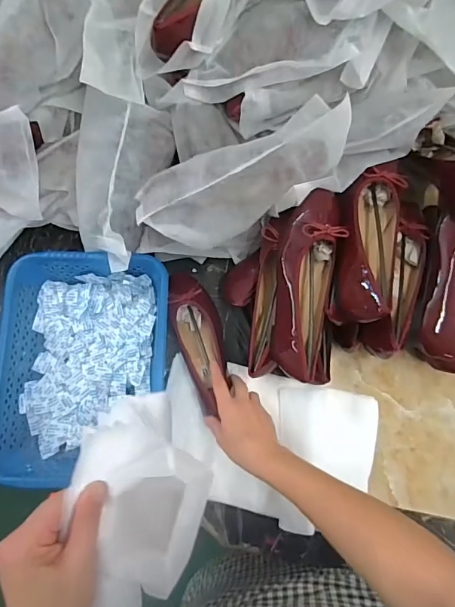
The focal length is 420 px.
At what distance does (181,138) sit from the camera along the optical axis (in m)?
0.60

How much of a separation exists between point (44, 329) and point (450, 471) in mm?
665

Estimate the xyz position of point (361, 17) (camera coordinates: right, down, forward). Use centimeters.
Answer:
(15.7, -33.3, 49.1)

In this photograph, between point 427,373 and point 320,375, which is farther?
point 427,373

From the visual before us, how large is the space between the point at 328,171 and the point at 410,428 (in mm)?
405

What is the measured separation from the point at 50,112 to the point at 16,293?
27.1cm

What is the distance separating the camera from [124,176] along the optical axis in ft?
1.93

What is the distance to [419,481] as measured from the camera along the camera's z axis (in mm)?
626

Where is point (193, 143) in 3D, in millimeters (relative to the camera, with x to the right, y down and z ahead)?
(-47, -227, 597)

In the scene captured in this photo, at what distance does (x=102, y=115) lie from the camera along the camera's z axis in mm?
569

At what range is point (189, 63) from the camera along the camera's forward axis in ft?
1.70

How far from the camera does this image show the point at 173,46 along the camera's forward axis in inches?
19.51

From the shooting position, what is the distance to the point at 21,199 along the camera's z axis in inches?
22.49

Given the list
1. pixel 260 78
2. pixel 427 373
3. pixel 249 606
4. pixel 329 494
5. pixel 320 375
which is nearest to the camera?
pixel 329 494

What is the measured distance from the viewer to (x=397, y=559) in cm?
35.5

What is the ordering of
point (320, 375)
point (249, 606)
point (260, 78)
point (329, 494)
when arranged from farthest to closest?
1. point (320, 375)
2. point (260, 78)
3. point (249, 606)
4. point (329, 494)

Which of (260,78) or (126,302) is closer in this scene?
(260,78)

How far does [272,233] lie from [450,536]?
516 mm

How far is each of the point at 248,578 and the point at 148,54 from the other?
75.7cm

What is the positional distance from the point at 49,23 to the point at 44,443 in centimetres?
57.5

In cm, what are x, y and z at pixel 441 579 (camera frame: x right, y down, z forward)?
(16.6, 21.5, 32.7)

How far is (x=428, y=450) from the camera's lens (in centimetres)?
63.5
